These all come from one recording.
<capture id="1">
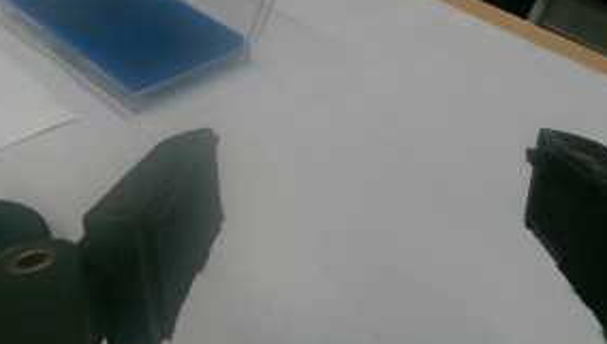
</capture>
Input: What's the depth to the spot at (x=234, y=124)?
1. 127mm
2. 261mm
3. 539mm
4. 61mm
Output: 2
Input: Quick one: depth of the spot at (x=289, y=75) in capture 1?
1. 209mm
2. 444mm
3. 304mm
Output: 3
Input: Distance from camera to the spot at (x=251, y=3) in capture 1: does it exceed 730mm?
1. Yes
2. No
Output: 2
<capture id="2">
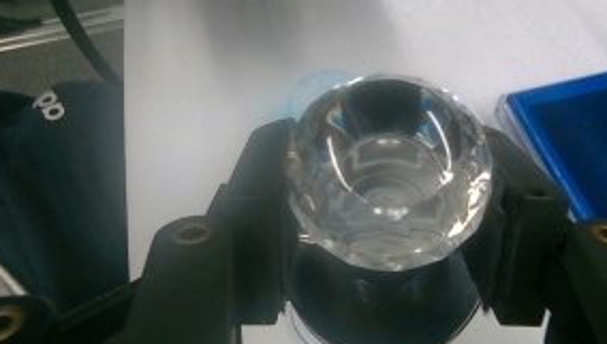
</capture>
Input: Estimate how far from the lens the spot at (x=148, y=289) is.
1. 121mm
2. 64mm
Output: 2
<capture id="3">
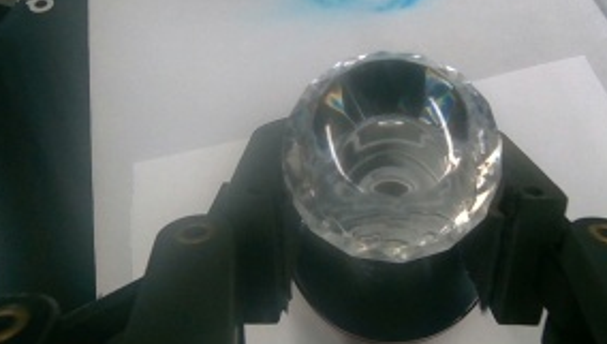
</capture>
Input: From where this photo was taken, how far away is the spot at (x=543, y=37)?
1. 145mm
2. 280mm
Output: 1
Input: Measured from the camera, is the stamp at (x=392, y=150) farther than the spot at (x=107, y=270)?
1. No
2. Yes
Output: 1
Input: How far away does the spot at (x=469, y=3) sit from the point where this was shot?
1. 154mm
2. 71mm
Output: 1
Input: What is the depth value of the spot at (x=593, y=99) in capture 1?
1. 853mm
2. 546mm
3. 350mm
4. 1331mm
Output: 3
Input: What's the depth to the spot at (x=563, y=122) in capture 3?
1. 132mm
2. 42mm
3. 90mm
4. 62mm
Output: 1
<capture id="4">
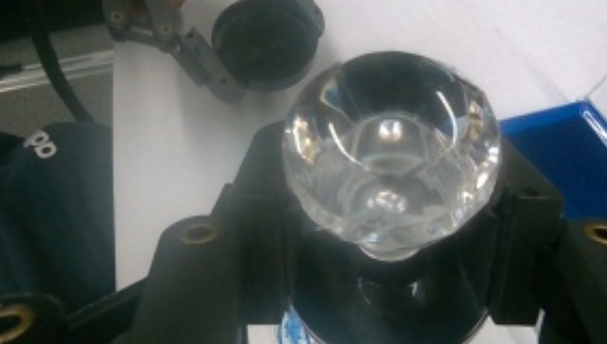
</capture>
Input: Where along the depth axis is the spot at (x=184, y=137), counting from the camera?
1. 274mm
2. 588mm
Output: 1
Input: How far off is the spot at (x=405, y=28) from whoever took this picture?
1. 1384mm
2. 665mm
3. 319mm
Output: 3
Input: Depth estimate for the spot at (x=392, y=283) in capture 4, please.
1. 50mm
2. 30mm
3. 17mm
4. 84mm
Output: 4
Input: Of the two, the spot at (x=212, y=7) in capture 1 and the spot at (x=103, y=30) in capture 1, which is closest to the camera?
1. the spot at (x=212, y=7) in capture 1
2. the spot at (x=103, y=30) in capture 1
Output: 2
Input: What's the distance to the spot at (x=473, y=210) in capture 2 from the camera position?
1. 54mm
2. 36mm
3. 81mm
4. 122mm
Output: 3
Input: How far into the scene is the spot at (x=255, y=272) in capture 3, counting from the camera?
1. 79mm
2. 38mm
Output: 1
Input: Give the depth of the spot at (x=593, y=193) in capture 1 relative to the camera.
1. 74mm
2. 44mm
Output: 1
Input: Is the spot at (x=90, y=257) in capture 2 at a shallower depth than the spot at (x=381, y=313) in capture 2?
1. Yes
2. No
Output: 2
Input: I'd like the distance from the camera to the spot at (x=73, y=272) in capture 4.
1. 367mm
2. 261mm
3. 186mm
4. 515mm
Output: 2
